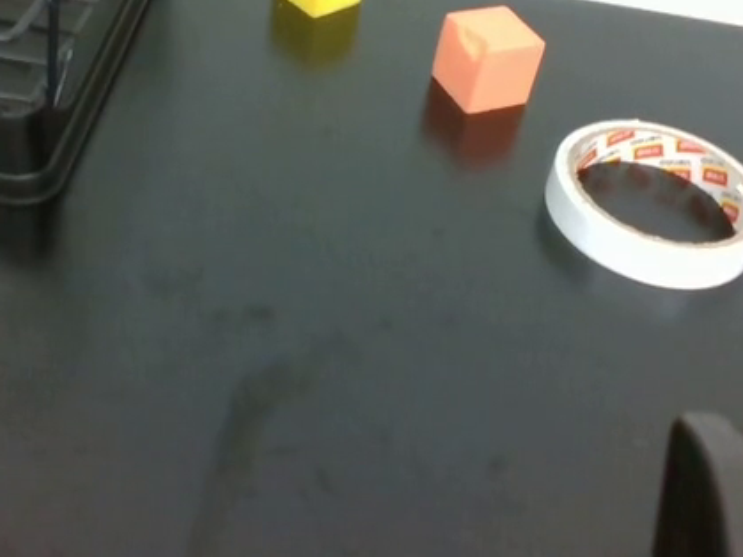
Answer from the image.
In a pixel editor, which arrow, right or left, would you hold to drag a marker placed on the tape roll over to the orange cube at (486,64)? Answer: left
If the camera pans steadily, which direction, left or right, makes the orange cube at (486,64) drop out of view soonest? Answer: left
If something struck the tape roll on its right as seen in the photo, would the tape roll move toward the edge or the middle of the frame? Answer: the middle
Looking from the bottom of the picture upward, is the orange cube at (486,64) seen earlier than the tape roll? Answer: no
